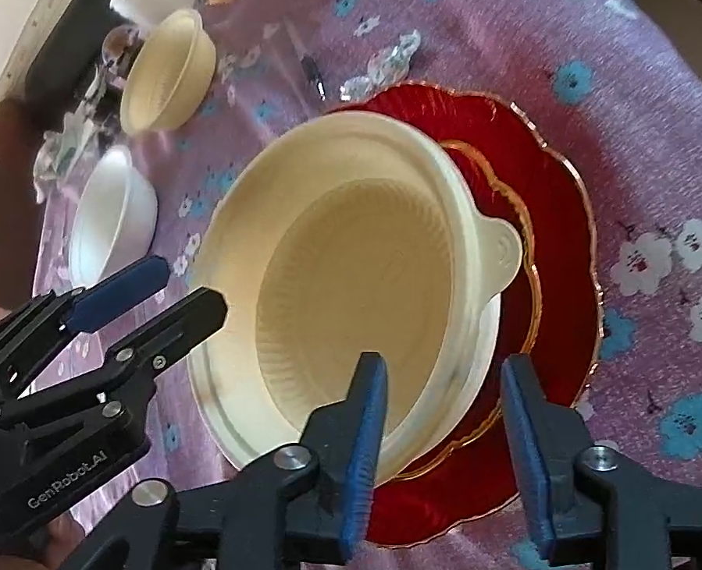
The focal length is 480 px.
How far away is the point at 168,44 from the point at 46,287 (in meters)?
0.474

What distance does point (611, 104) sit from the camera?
0.576ft

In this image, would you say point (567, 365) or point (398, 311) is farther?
point (398, 311)

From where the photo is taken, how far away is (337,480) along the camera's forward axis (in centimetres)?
8.1

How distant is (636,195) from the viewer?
165 mm

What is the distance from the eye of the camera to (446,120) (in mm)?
200

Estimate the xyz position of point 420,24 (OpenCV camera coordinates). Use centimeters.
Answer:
(4.1, -17.2, 28.1)

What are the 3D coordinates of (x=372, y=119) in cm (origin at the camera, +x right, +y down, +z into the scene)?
(0.7, -6.0, 16.8)

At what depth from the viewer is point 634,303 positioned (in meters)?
0.161

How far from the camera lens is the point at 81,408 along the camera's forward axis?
0.147 metres

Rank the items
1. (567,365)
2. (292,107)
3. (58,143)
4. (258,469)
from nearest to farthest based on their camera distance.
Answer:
(258,469), (567,365), (292,107), (58,143)

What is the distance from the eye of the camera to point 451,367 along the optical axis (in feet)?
0.429

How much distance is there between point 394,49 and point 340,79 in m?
0.057

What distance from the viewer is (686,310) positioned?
0.147 m

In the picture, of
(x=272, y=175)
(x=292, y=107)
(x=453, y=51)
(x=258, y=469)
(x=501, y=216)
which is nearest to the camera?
(x=258, y=469)

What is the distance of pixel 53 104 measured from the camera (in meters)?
1.615

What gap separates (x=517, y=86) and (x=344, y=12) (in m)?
0.190

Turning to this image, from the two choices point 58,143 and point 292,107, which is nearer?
point 292,107

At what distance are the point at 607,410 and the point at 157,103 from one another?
535 millimetres

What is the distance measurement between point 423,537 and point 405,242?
0.118 m

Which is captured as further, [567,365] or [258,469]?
[567,365]

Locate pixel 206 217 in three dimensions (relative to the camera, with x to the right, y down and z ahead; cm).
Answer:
(-12.3, -5.4, 38.9)

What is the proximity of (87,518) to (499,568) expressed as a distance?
49.9 centimetres
